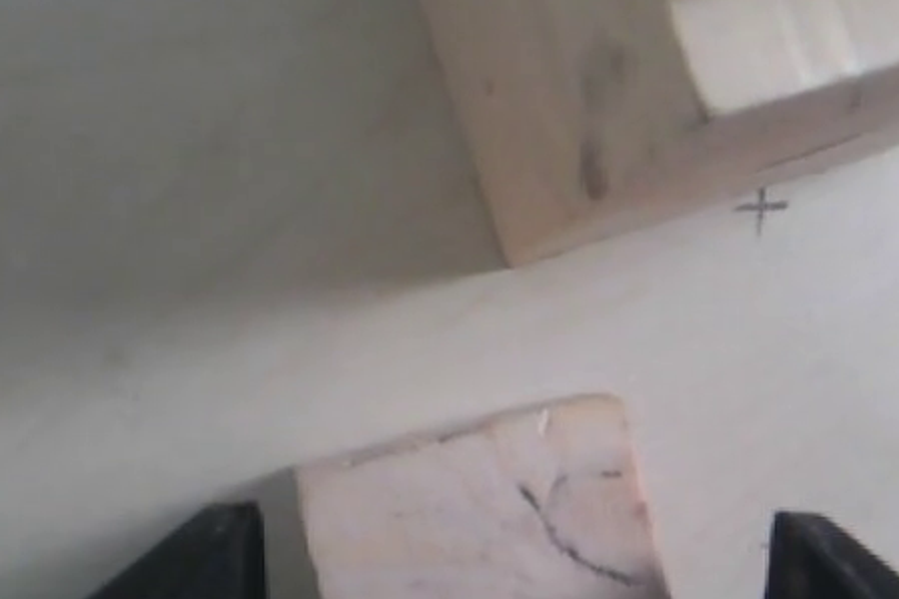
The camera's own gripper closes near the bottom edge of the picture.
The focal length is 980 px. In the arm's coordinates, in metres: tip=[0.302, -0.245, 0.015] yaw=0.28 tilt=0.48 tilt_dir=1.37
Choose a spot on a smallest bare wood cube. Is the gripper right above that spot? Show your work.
Smallest bare wood cube: pixel (479, 591)
Going straight down, the gripper lands at: (530, 580)
Error right in the picture ≈ -0.007 m
Error up in the picture ≈ 0.000 m
Picture right, in the arm's axes = (cos(yaw), sin(yaw)) = (cos(0.28), sin(0.28)) = (0.961, 0.276)
Picture up, in the arm's axes = (-sin(yaw), cos(yaw)) = (-0.276, 0.961)
Move = error right × picture right + error up × picture up = -0.007 × (0.961, 0.276) + 0.000 × (-0.276, 0.961) = (-0.007, -0.002) m
Goal = tip + move = (0.302, -0.245) + (-0.007, -0.002) = (0.295, -0.247) m
Length of the move = √((-0.007)² + (-0.002)²) = 0.007 m
Lined up (within 0.02 m)? 0.007 < 0.02, so yes
